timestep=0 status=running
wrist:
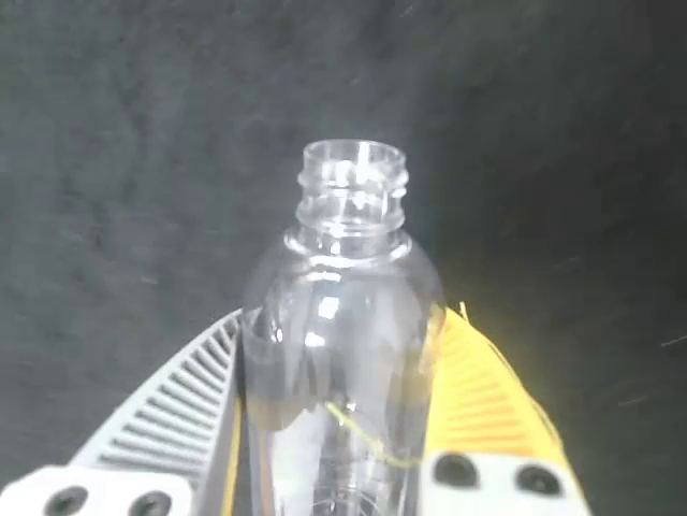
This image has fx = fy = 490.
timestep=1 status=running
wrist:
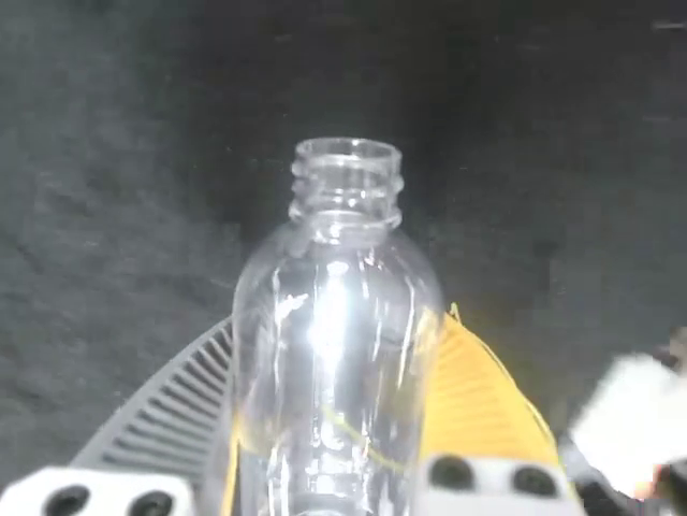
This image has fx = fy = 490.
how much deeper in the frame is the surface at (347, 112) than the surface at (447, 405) ~31 millimetres
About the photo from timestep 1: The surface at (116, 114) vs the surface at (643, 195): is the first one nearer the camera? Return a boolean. true
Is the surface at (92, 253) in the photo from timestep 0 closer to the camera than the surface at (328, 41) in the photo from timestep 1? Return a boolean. false
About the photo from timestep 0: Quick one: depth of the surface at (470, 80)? ~149 millimetres
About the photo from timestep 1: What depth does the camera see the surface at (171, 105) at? ~120 millimetres
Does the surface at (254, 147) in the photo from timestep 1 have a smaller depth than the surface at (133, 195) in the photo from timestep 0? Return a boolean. true
